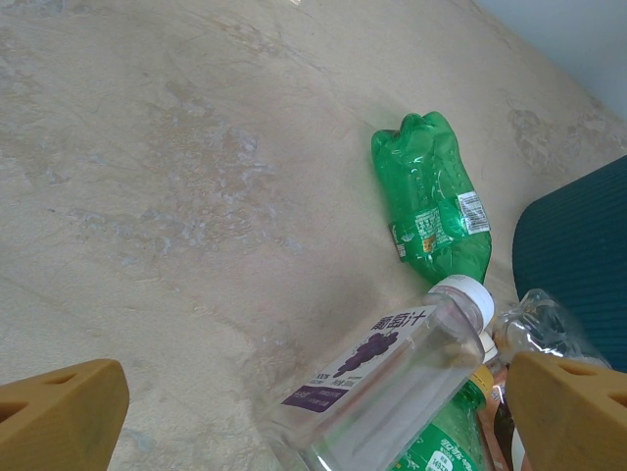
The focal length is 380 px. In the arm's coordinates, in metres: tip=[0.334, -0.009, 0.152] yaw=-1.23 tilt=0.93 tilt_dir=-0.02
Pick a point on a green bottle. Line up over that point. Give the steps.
Green bottle: at (436, 201)
Where the gripper would land: (205, 381)
Error right in the image ≈ 0.142 m
Error up in the image ≈ 0.123 m
Image right, in the arm's axes = (cos(yaw), sin(yaw)) = (cos(-1.23), sin(-1.23)) = (0.334, -0.942)
Image up, in the arm's axes = (-sin(yaw), cos(yaw)) = (0.942, 0.334)
Move = error right · image right + error up · image up = 0.142 · (0.334, -0.942) + 0.123 · (0.942, 0.334) = (0.163, -0.093) m
New position = tip + move = (0.334, -0.009) + (0.163, -0.093) = (0.497, -0.102) m
Distance to move = √(0.163² + (-0.093)²) = 0.188 m
Lined up to begin with (within 0.02 m)? 0.188 ≥ 0.02, so no
